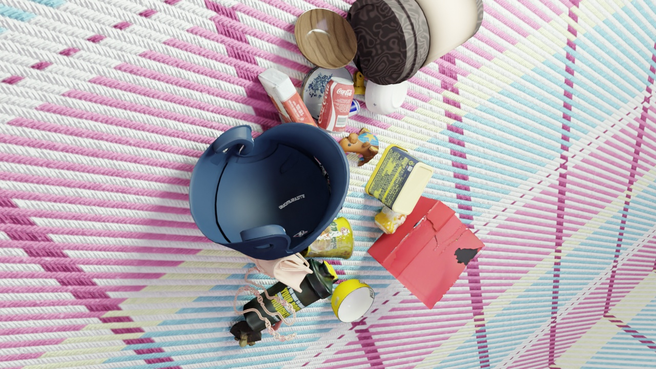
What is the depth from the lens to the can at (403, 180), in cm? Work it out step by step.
Edge pixels: (412, 156), (385, 206)
Physical size parallel to the image plane ≈ 13.3 cm
Size in the image = sqrt((412 - 385)^2 + (206 - 156)^2) = 57 px
Focal length ≈ 470 px
Distance = focal length * physical size / size in the image = 470 * 13.3 / 57 = 109.7 cm
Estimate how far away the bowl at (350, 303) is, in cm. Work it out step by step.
Edge pixels: (352, 279), (352, 322)
Physical size parallel to the image plane ≈ 11.3 cm
Size in the image = 322 - 279 = 43 px
Distance = focal length * physical size / size in the image = 470 * 11.3 / 43 = 123.5 cm
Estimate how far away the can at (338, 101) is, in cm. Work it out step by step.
Edge pixels: (342, 78), (330, 131)
Physical size parallel to the image plane ≈ 10.2 cm
Size in the image = sqrt((342 - 330)^2 + (131 - 78)^2) = 54 px
Distance = focal length * physical size / size in the image = 470 * 10.2 / 54 = 88.8 cm
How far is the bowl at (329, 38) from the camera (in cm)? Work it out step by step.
Edge pixels: (295, 38), (356, 38)
Physical size parallel to the image plane ≈ 11.0 cm
Size in the image = 356 - 295 = 61 px
Distance = focal length * physical size / size in the image = 470 * 11.0 / 61 = 84.8 cm
